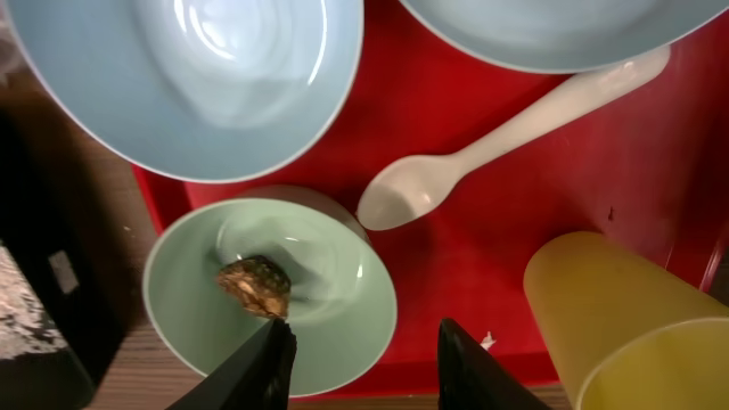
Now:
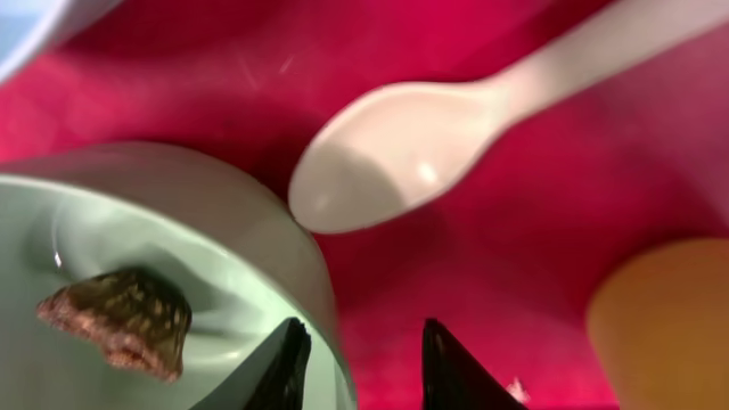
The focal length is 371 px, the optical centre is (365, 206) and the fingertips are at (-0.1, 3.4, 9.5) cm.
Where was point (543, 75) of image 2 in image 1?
[484, 149]
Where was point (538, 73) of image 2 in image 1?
[481, 148]
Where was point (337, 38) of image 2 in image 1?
[381, 134]
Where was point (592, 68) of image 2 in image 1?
[508, 144]
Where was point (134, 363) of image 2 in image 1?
[261, 310]
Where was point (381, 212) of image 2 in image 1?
[403, 219]
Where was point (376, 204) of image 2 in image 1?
[401, 215]
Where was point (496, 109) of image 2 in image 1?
[460, 166]
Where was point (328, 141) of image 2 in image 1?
[377, 184]
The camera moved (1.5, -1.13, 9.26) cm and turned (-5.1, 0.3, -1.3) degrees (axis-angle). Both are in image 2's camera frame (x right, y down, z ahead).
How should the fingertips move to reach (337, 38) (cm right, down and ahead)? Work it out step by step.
Same point in image 1: (381, 134)
Lens distortion: small
Corrected for the turn = (381, 134) rotated by (5.1, -0.3, 1.3) degrees = (381, 99)
Shift in y = 99 - 38 = 61 px
Pixels from centre = 99 - 206 = -107 px
Depth = (focal length × move down - pixels from centre × move ahead) / shift = (371 × (-1.13) - (-107) × 9.26) / 61 = (-419.23 - (-990.82)) / 61 = 571.59 / 61 = 9.4 cm
Right of the camera = (x - centre x) × depth / focal length = (337 - 365) × 9.4 / 371 = -0.7 cm
Down from the camera = (y - centre y) × depth / focal length = (38 - 206) × 9.4 / 371 = -4.3 cm
Offset = (right, down, depth) - fingertips = (-0.7, -4.3, 9.4) - (-0.1, 3.4, 9.5) = (-0.6, -7.7, -0.1) cm
Is that point where the fingertips would close? no
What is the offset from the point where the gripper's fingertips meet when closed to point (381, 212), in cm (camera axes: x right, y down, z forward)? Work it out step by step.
Same point in image 1: (403, 219)
Lens distortion: small
Corrected for the turn = (403, 219) rotated by (5.1, -0.3, 1.3) degrees = (401, 187)
Shift in y = 187 - 212 = -25 px
Pixels from centre = 187 - 206 = -19 px
Depth = (focal length × move down - pixels from centre × move ahead) / shift = (371 × (-1.13) - (-19) × 9.26) / (-25) = (-419.23 - (-175.94)) / (-25) = -243.29 / (-25) = 9.7 cm
Right of the camera = (x - centre x) × depth / focal length = (381 - 365) × 9.7 / 371 = 0.4 cm
Down from the camera = (y - centre y) × depth / focal length = (212 - 206) × 9.7 / 371 = 0.2 cm
Offset = (right, down, depth) - fingertips = (0.4, 0.2, 9.7) - (-0.1, 3.4, 9.5) = (0.5, -3.2, 0.2) cm
Is that point where the fingertips would close? no
